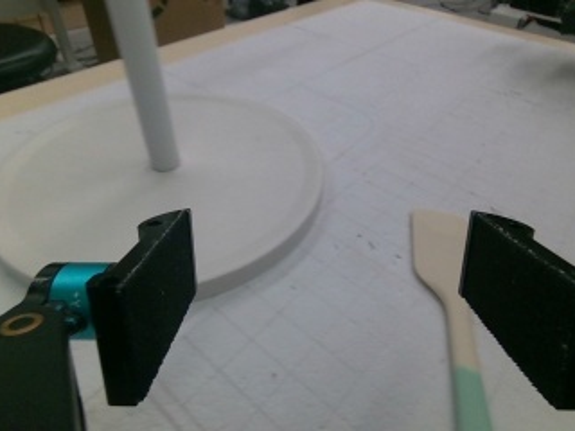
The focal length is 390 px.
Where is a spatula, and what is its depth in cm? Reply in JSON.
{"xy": [441, 228], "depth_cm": 23.9}
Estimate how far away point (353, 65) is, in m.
0.424
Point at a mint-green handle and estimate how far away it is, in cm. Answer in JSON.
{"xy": [471, 412], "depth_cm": 15.9}
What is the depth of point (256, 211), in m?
0.228
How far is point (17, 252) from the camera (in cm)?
19.8
